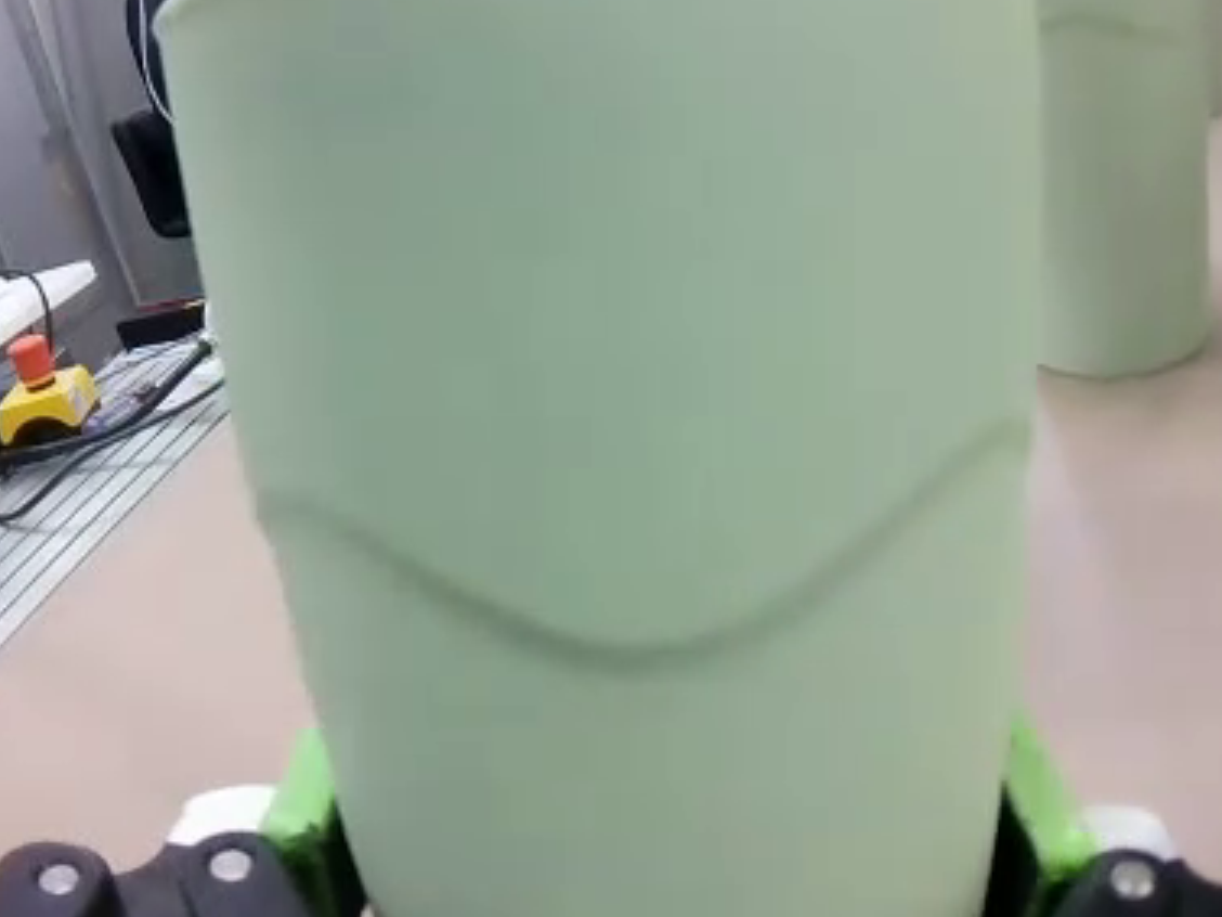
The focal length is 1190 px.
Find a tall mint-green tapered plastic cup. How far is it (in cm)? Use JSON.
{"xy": [612, 199], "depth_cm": 6.6}
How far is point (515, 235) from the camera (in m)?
0.067
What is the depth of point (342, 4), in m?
0.066
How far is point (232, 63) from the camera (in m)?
0.073
